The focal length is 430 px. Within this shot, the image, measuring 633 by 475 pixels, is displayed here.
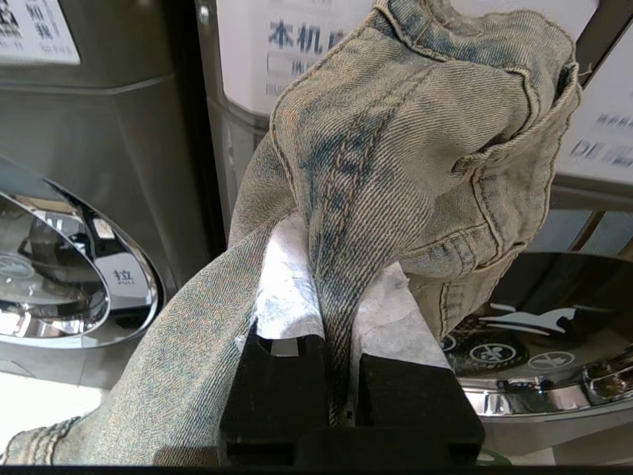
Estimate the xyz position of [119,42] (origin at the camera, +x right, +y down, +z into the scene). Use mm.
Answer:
(-136, -135, 286)

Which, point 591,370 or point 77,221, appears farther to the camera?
point 591,370

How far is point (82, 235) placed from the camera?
46.9 centimetres

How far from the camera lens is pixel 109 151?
0.36 m

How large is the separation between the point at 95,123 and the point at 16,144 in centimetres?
8.4

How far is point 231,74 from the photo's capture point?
0.901 ft

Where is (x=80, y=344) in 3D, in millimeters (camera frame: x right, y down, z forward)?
(-414, 188, 720)

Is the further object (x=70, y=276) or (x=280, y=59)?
(x=70, y=276)

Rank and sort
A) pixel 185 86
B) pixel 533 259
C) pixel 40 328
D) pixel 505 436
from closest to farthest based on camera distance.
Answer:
pixel 185 86 < pixel 533 259 < pixel 40 328 < pixel 505 436

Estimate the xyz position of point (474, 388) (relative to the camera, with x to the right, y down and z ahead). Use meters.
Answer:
(0.229, 0.221, 0.635)

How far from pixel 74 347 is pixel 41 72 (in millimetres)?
580

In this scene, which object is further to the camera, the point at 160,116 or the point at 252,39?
the point at 160,116

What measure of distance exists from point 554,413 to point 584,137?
1.783ft

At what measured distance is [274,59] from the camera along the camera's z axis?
25.4 centimetres

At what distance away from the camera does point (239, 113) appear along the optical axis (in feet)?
0.97

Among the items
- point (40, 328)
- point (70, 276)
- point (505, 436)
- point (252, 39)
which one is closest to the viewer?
point (252, 39)

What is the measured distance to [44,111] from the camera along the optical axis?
1.065 ft

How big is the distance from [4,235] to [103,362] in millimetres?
402

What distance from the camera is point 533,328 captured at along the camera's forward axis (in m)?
0.49

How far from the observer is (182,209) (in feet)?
1.46

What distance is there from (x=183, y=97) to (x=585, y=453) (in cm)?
98.9

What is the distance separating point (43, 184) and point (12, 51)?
0.15m

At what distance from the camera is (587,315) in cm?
46.0
